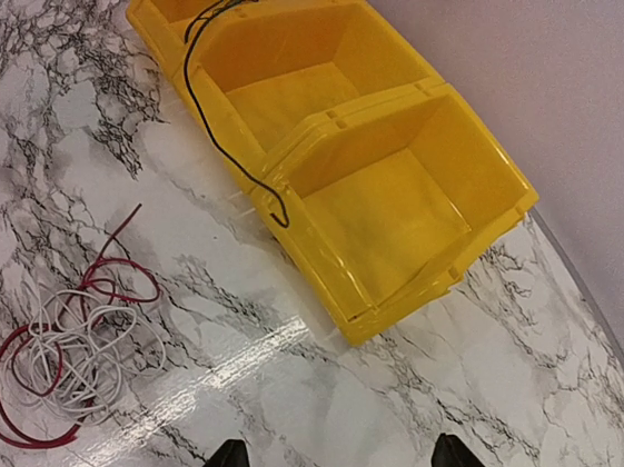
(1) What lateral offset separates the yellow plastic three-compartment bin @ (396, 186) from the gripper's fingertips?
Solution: 4.9 cm to the right or so.
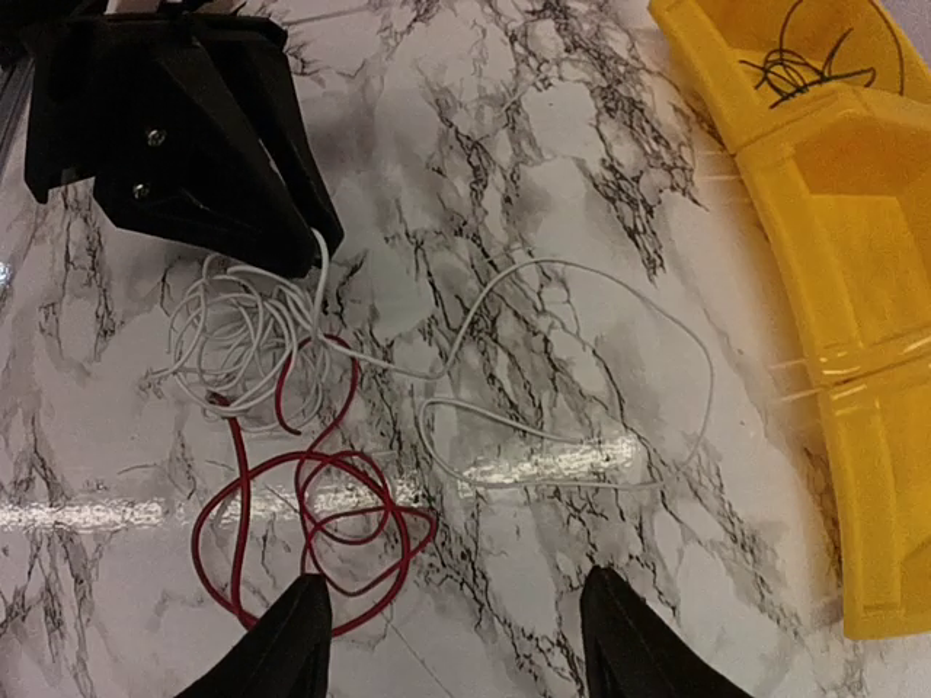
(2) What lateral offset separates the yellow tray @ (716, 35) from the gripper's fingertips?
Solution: 14.4 cm to the right or so.
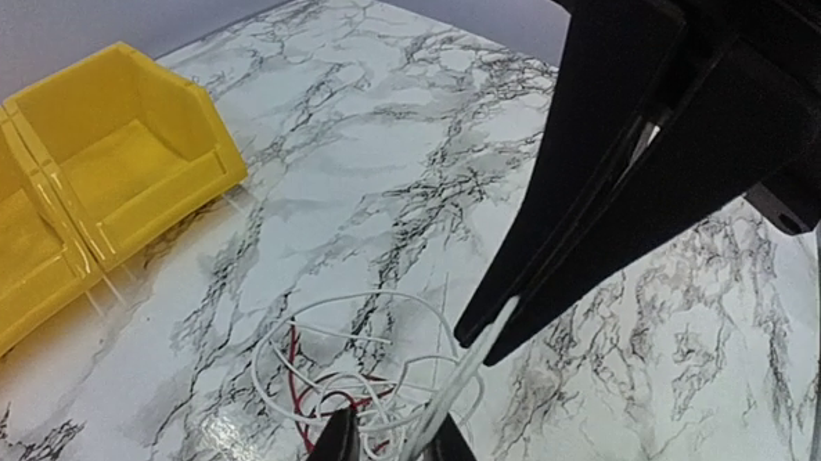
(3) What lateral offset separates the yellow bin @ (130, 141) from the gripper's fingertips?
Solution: 22.6 cm to the left or so.
